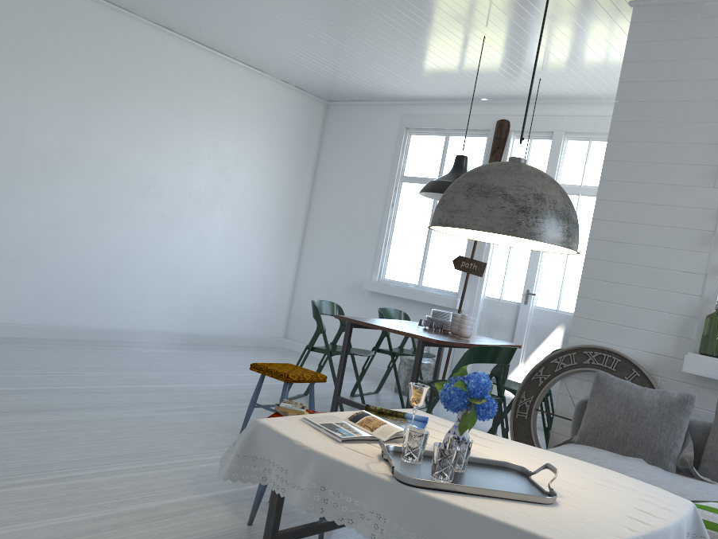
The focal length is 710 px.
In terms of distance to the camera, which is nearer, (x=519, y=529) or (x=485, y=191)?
(x=519, y=529)

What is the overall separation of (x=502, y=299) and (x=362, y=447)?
19.4 feet

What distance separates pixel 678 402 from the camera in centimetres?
424

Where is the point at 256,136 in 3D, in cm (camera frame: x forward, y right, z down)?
(949, -137, -177)

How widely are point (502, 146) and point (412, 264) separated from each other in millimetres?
1897

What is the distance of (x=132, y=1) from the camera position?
7499 millimetres

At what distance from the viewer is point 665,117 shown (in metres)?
5.03

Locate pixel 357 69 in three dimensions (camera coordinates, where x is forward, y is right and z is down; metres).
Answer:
(8.44, -0.02, -2.37)

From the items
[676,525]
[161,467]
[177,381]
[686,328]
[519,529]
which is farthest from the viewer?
[177,381]

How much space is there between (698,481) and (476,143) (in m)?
5.62

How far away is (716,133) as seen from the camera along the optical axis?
15.8 ft

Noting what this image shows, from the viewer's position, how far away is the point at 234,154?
9.25 m

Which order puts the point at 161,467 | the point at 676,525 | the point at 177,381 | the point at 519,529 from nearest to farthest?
1. the point at 519,529
2. the point at 676,525
3. the point at 161,467
4. the point at 177,381

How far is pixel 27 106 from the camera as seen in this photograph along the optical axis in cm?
717

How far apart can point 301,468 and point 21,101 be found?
19.9 ft

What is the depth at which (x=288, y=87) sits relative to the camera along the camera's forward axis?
9.80 meters

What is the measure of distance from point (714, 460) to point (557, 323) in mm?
3852

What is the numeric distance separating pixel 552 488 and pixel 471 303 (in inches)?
236

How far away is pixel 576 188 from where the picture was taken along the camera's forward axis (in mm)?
7902

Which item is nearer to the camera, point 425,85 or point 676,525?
point 676,525

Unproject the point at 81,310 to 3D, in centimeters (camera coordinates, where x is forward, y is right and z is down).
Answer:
(792, -311, 46)

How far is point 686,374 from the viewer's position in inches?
187

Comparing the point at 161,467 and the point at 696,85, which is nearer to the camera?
the point at 161,467
